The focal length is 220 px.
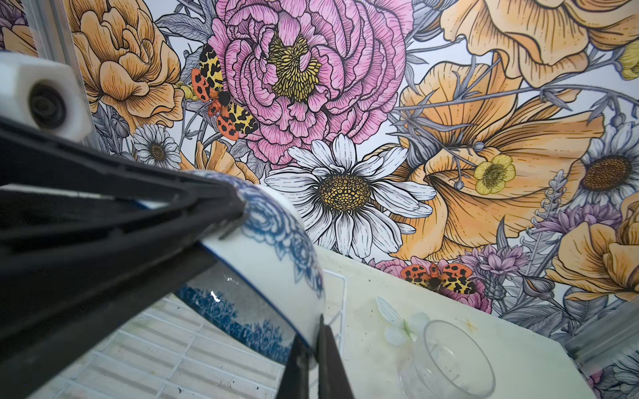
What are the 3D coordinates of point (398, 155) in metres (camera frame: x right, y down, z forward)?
(0.152, -0.093, 0.399)

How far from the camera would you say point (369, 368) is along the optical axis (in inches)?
12.69

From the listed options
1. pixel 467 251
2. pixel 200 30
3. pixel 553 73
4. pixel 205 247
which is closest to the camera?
pixel 205 247

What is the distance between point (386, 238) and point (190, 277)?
18.05 inches

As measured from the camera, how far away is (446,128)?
14.26 inches

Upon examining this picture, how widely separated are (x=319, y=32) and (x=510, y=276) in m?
0.55

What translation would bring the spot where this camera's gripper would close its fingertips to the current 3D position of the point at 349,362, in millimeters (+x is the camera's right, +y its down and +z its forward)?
(54, 152, 227)

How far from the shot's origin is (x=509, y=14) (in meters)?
0.29

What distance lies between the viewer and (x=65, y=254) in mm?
40

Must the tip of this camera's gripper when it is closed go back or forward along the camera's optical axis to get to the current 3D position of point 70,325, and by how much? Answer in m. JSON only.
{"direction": "back", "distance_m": 0.048}

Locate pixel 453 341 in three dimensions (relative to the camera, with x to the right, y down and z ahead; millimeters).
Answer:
(191, 166, 304)

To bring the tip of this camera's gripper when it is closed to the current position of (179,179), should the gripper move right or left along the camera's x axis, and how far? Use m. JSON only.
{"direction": "left", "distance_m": 0.040}

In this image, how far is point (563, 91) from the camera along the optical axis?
309 mm

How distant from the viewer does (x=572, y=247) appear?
0.39 metres

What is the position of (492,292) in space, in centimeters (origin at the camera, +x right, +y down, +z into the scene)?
(38.0, 16.0, 47.3)

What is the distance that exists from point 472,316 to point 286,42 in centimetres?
59.4

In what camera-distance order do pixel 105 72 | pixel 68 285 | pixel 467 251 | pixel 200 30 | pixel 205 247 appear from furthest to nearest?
1. pixel 105 72
2. pixel 467 251
3. pixel 200 30
4. pixel 205 247
5. pixel 68 285

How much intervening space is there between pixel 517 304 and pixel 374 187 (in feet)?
1.27

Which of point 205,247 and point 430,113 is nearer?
point 205,247

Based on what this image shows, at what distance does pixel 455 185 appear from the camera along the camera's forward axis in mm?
397

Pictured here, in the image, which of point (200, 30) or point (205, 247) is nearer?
point (205, 247)

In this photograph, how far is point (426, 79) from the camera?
34.2cm

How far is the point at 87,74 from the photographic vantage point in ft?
1.59

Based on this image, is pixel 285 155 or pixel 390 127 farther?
pixel 285 155

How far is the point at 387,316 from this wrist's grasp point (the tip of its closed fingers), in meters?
0.36

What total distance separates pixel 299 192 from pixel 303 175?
0.04 meters

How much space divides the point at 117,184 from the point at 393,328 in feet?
1.38
